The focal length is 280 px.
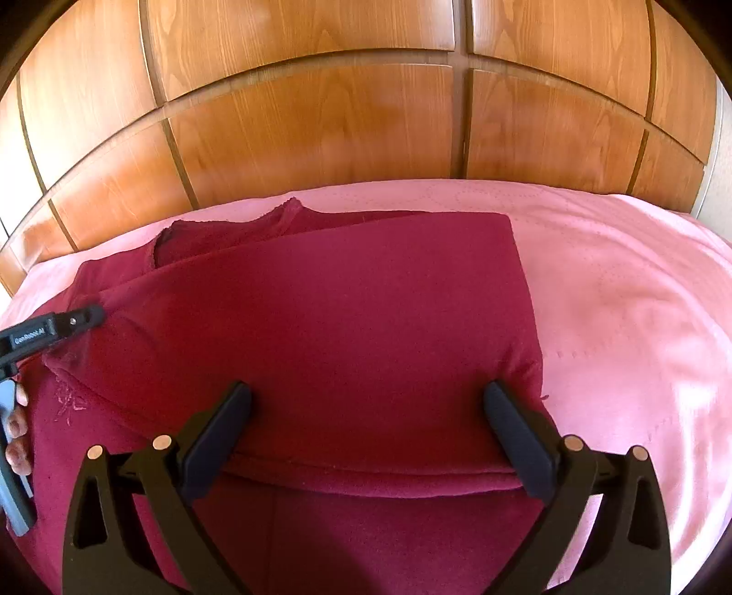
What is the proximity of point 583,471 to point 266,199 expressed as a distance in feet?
1.218

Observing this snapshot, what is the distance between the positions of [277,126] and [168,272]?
235mm

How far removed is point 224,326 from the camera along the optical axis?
0.139 m

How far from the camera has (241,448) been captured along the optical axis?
0.328 ft

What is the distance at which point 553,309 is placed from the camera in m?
0.171

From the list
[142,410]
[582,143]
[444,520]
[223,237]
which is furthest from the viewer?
[582,143]

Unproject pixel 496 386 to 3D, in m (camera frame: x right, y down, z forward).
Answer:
(0.049, 0.030, 0.099)

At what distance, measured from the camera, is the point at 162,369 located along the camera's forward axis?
0.411 feet

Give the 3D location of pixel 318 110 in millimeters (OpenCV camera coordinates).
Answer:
(-60, -238, 275)

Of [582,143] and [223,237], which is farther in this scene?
[582,143]

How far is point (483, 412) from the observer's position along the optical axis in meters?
0.108

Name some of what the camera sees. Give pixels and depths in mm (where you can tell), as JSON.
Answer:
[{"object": "pink sheet", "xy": [618, 298]}, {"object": "wooden panelled headboard", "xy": [320, 128], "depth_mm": 293}]

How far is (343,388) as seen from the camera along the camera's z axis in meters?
0.119

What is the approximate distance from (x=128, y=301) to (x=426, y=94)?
0.373 m

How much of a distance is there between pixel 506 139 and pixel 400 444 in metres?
0.391

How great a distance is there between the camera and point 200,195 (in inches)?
13.24

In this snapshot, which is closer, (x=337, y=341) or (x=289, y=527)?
(x=289, y=527)

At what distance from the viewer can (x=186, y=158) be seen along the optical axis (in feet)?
0.956
